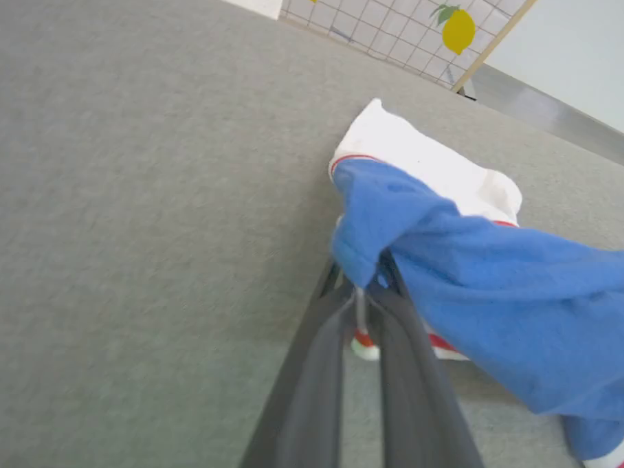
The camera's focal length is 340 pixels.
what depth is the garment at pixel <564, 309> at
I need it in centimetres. It's 13.3 centimetres away.
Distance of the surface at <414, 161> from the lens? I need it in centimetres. The camera is 21.0 centimetres from the surface at <414, 161>.
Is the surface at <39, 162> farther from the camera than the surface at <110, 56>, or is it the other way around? The surface at <110, 56> is deeper.
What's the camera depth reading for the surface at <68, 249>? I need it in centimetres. Roughly 13.9 centimetres from the viewpoint.
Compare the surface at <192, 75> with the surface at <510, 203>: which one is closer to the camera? The surface at <192, 75>, by the look of it.
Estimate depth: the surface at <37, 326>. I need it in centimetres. I'd estimate 12.8 centimetres.
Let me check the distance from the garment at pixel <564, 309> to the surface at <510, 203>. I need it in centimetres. approx 11.1 centimetres
